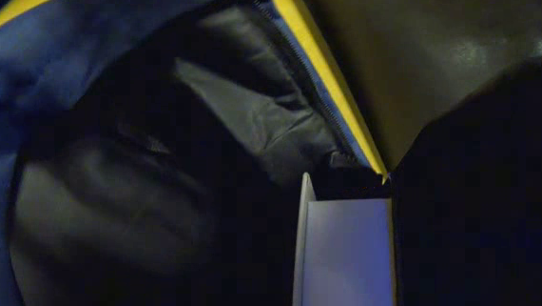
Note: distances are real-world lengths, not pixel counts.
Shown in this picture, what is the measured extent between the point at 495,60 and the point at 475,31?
0.053 m

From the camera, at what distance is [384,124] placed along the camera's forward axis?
464 mm

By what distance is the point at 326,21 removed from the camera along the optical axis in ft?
1.309

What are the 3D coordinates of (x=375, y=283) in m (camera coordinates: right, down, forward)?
(0.028, 0.040, 0.072)

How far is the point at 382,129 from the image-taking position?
0.471 m

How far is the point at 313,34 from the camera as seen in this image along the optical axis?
41.7cm

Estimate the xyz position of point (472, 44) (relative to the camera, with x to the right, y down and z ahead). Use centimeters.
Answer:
(23.5, -18.0, 31.2)

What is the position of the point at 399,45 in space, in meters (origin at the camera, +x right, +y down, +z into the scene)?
(0.157, -0.175, 0.367)

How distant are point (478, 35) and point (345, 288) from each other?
390 mm

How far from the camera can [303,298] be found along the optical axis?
7.5 cm

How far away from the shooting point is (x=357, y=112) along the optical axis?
0.471 metres

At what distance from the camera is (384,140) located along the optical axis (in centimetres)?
48.2

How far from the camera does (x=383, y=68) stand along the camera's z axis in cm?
40.3

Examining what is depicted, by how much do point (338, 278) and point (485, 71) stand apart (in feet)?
1.303

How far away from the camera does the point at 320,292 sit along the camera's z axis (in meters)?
0.075

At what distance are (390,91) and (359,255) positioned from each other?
1.306 ft
